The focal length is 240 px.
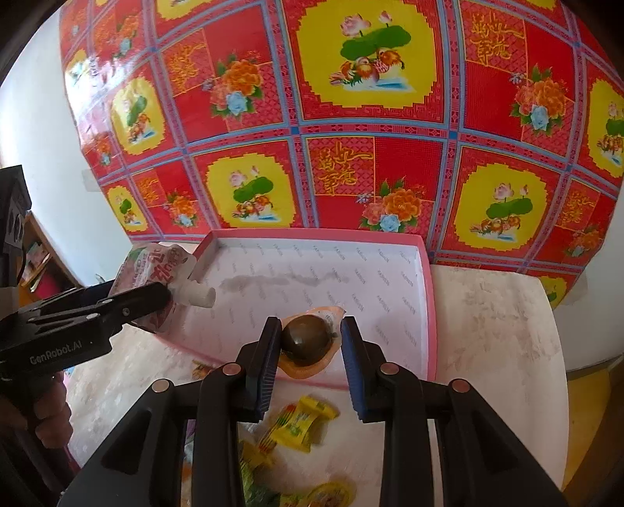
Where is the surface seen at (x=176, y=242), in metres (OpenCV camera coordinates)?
(-0.247, -0.034, 0.383)

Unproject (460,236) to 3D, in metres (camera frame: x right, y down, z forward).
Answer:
(0.169, -0.028, 0.236)

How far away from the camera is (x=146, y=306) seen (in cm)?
12.4

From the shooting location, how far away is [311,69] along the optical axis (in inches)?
6.22

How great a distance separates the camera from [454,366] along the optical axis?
173 mm

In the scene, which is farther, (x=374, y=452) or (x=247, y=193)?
(x=247, y=193)

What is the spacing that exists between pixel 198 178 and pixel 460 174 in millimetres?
303

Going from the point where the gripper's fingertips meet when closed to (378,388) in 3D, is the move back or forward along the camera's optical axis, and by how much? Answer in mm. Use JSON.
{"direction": "back", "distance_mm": 61}

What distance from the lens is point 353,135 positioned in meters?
0.196

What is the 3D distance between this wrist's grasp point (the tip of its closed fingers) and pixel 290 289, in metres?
0.138

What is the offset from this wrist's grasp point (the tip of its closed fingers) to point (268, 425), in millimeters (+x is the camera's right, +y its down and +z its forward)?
(-35, 91, 22)

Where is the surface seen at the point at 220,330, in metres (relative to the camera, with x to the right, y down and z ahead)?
(-0.100, 0.075, 0.237)

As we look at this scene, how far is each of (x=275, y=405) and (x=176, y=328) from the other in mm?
154

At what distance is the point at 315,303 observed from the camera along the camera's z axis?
24.8 cm

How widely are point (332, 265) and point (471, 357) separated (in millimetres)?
185

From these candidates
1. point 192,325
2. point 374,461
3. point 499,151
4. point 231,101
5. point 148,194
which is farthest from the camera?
point 148,194

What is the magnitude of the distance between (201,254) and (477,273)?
35.7 cm

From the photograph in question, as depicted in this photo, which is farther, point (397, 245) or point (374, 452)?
point (397, 245)

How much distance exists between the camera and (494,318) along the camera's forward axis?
194mm

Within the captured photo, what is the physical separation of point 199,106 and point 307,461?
1.149ft

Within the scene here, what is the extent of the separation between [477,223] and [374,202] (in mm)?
121

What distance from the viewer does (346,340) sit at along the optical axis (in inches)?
3.77

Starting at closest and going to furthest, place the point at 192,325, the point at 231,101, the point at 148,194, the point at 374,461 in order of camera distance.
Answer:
the point at 374,461, the point at 231,101, the point at 192,325, the point at 148,194

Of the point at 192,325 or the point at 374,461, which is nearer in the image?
the point at 374,461

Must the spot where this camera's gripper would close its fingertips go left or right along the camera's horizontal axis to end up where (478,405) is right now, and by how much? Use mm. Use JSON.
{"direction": "right", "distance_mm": 49}

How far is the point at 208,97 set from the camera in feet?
0.625

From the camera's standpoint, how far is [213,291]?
0.150 m
